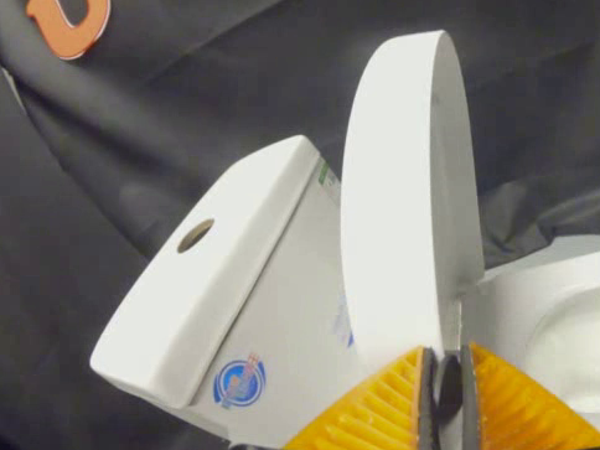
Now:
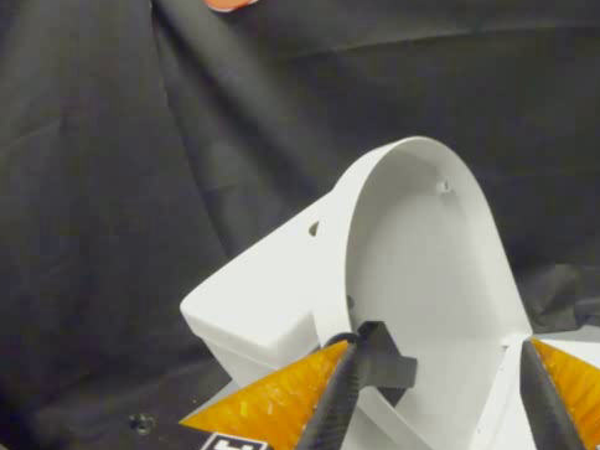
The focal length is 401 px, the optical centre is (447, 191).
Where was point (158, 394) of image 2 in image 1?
[191, 442]
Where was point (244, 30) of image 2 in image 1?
[101, 67]
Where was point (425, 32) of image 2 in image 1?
[267, 0]
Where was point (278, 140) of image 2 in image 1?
[177, 158]
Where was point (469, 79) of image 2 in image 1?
[329, 31]
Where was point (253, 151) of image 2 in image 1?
[161, 178]
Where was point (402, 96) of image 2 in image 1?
[271, 70]
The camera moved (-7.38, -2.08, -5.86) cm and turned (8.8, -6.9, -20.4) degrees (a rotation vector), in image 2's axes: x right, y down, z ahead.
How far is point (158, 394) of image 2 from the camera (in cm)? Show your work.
Same point in image 1: (191, 442)
Lens distortion: too large to triangulate
Depth ≈ 78.2 cm
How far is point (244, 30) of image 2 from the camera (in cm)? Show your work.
Same point in image 1: (101, 67)
Lens distortion: too large to triangulate
Depth ≈ 86.1 cm
